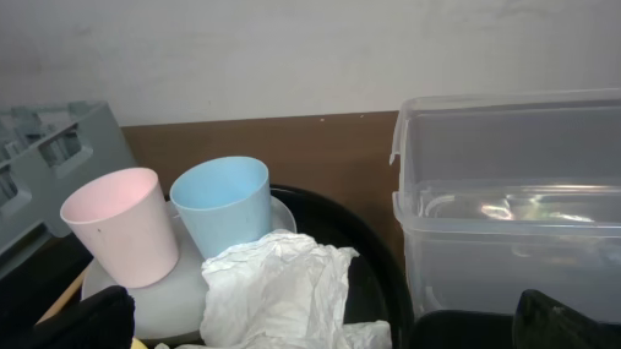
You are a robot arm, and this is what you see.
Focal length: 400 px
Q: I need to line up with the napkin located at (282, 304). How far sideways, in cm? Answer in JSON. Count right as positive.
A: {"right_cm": -2.4}
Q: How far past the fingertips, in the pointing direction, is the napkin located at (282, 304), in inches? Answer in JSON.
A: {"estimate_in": 4.3}
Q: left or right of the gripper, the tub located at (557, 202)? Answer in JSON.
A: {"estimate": "right"}
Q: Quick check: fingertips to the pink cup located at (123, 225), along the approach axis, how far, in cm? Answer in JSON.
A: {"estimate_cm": 17.9}
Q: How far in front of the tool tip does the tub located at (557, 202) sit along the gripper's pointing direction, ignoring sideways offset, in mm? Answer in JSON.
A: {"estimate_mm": 247}
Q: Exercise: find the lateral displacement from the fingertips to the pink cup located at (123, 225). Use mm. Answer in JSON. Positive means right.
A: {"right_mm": -150}
